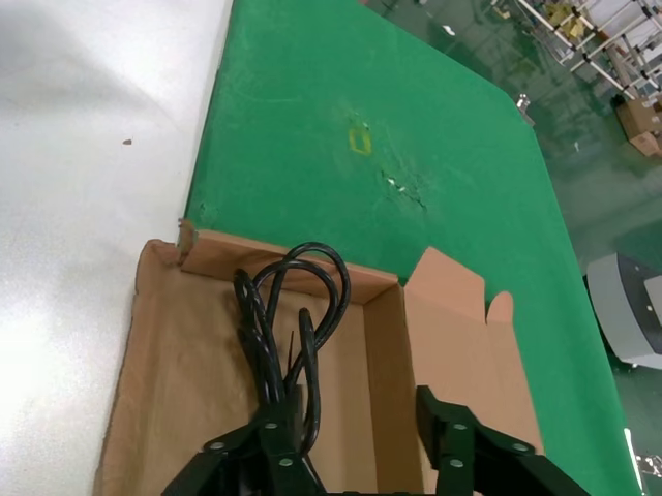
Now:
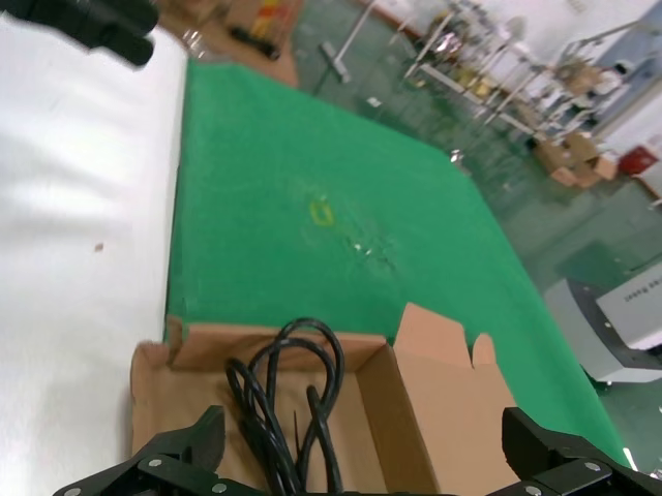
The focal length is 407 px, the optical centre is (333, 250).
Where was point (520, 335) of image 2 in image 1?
[545, 300]
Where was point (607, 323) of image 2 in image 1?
[649, 307]
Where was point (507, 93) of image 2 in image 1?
[604, 38]
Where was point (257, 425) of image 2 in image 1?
[253, 336]
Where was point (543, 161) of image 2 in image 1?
[626, 123]
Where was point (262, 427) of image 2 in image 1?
[257, 339]
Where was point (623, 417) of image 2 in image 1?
[639, 401]
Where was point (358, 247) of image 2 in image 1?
[392, 182]
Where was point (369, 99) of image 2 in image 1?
[445, 27]
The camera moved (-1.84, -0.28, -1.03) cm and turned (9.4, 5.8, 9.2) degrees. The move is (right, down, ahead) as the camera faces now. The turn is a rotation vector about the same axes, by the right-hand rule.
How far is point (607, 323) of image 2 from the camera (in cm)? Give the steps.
Match in image 1: (649, 307)
Lens distortion: small
With the camera's turn undone = (649, 307) rotated by (-9.4, -5.8, -9.2) degrees = (604, 324)
Disparity in x = 604 - 607 = -3 px, too small to triangulate
Depth ≈ 201.6 cm
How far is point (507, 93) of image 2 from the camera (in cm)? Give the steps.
Match in image 1: (604, 38)
Lens distortion: small
With the camera's turn undone = (604, 38) rotated by (-9.4, -5.8, -9.2) degrees = (505, 94)
Disparity in x = 505 - 507 = -2 px, too small to triangulate
Depth ≈ 465.2 cm
